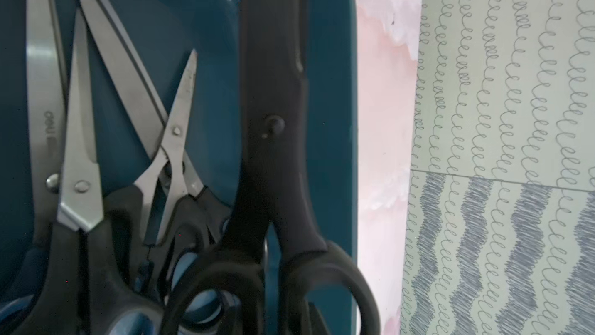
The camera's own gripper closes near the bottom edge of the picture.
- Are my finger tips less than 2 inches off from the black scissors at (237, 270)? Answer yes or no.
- yes
